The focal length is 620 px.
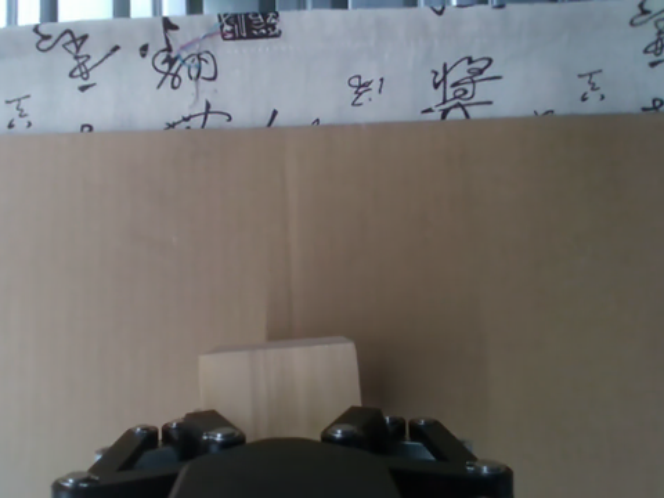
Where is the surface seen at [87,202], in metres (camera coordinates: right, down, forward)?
(-0.126, -0.024, 0.315)

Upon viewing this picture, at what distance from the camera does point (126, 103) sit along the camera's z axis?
0.327 meters

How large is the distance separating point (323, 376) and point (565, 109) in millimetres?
228

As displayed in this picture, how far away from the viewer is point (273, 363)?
191 millimetres

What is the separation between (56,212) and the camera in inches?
12.33

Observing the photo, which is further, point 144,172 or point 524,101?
point 524,101

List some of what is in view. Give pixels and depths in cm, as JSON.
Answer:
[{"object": "block", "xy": [278, 376], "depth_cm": 19.0}]

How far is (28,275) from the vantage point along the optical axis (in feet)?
1.012

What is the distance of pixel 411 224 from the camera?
1.063 feet

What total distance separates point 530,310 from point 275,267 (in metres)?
0.130

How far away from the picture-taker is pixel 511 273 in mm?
324

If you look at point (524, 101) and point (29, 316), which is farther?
point (524, 101)

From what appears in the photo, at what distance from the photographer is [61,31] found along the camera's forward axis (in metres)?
0.308

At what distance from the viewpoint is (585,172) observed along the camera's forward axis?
0.333 meters

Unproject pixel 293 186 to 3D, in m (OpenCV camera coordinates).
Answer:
(-0.020, -0.033, 0.323)

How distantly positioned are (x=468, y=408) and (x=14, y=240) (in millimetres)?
243

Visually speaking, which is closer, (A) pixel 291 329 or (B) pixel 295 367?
(B) pixel 295 367

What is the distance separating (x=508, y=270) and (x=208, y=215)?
0.511 ft
